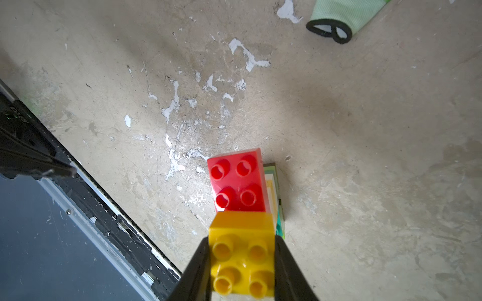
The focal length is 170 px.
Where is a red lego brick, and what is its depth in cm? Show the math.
Location: (236, 171)
Edges: (212, 189), (264, 180)
Size in pixels = √((264 − 212)² + (189 − 180)²) = 53 px
True size ≈ 3.3 cm
Distance from the camera = focal length × true size / size in pixels = 170 × 3.3 / 53 = 10.6 cm
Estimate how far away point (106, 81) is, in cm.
27.6
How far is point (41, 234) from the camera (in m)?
0.340
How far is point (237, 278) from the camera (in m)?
0.081
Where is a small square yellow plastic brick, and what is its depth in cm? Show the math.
Location: (241, 231)
Edges: (210, 254), (273, 254)
Size in pixels = 273 − 210 = 63 px
True size ≈ 3.0 cm
Distance from the camera = focal length × true size / size in pixels = 170 × 3.0 / 63 = 8.1 cm
